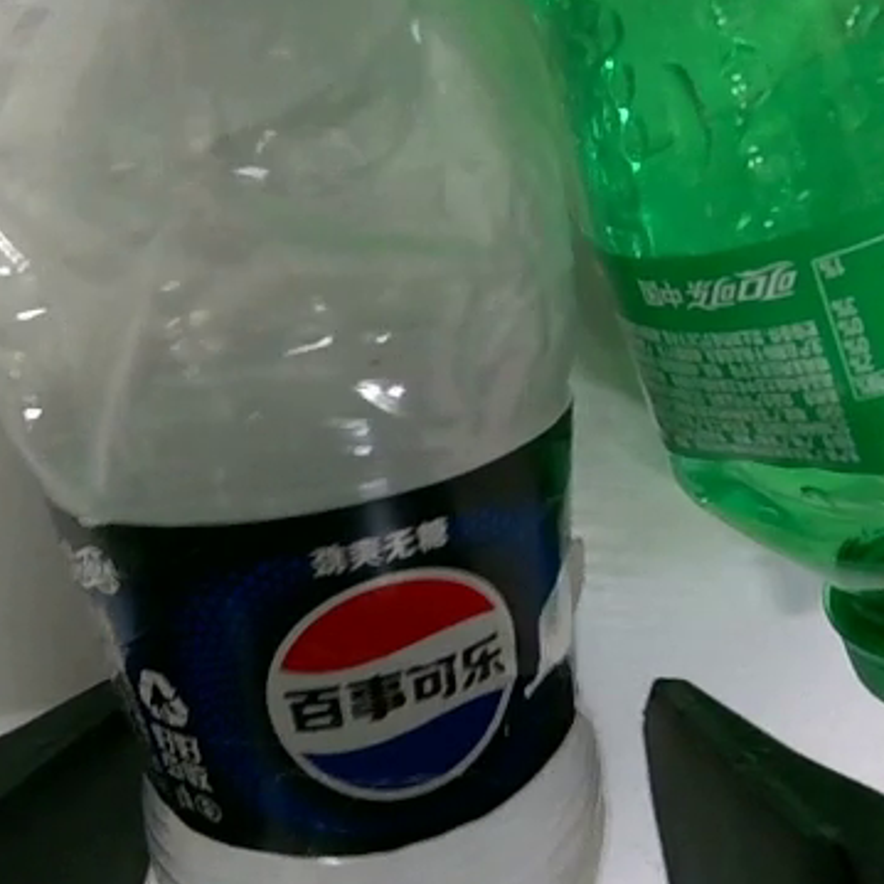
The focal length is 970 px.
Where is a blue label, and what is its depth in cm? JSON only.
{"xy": [343, 680], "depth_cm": 10.0}
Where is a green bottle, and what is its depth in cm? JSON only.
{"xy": [875, 217], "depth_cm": 8.9}
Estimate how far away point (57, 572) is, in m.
0.136
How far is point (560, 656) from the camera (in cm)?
11.6
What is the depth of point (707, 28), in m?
0.088
